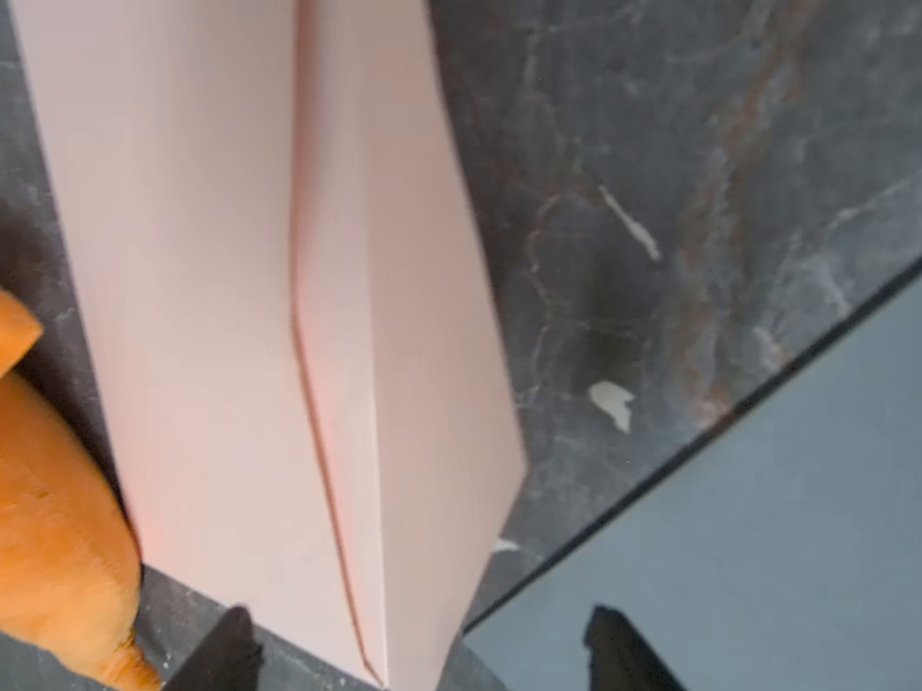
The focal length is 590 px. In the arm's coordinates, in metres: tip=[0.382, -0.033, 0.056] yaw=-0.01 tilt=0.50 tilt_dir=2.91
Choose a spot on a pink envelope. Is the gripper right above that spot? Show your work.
Pink envelope: at (201, 176)
Where the gripper would land: (528, 479)
Error right in the image ≈ -0.088 m
Error up in the image ≈ 0.054 m
Image right, in the arm's axes = (cos(yaw), sin(yaw)) = (cos(-0.01), sin(-0.01)) = (1.000, -0.010)
Image up, in the arm's axes = (-sin(yaw), cos(yaw)) = (0.010, 1.000)
Move = error right × image right + error up × image up = -0.088 × (1.000, -0.010) + 0.054 × (0.010, 1.000) = (-0.087, 0.055) m
Goal = tip + move = (0.382, -0.033) + (-0.087, 0.055) = (0.295, 0.022) m
Distance to move = √((-0.087)² + 0.055²) = 0.103 m
Lined up (within 0.02 m)? 0.103 ≥ 0.02, so no
